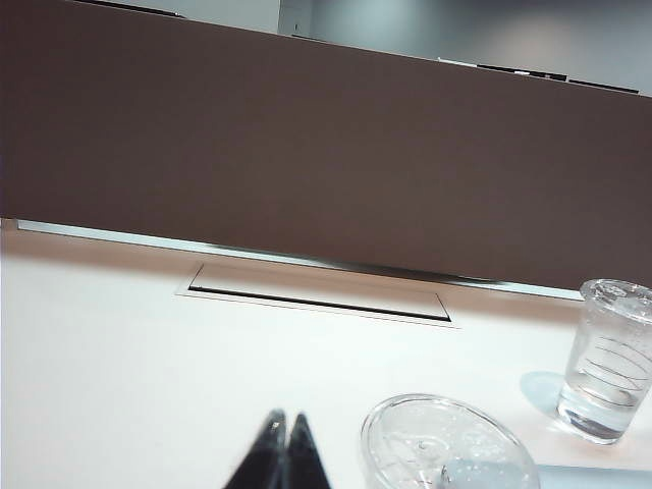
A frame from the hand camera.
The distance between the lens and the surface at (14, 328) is 0.504 meters.
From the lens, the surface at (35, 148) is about 0.688 meters away.
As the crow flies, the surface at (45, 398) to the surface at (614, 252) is 0.823 meters.
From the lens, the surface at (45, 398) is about 0.414 meters away.
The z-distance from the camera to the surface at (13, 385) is 0.423 meters.
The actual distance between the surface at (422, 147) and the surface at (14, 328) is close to 0.570 meters.
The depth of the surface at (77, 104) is 0.664 meters.
